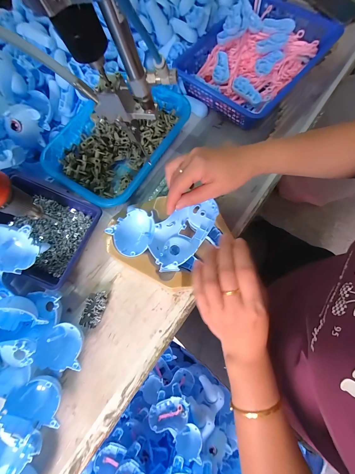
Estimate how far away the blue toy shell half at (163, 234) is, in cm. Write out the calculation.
Edges: (105, 230), (215, 221)
Actual size ~ 16.7 cm
Size in pixels = sqrt((215 - 105)**2 + (230 - 221)**2) = 110 px
Focal length ~ 200 px
Depth = focal length * actual size / size in pixels = 200 * 16.7 / 110 = 30.4 cm
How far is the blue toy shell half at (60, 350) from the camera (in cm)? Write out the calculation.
Edges: (36, 347), (81, 347)
Actual size ~ 6.7 cm
Size in pixels = 81 - 36 = 45 px
Depth = focal length * actual size / size in pixels = 200 * 6.7 / 45 = 29.8 cm
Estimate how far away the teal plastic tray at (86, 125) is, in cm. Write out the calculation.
Edges: (167, 86), (81, 197)
Actual size ~ 26.9 cm
Size in pixels = sqrt((167 - 81)**2 + (197 - 86)**2) = 140 px
Depth = focal length * actual size / size in pixels = 200 * 26.9 / 140 = 38.4 cm
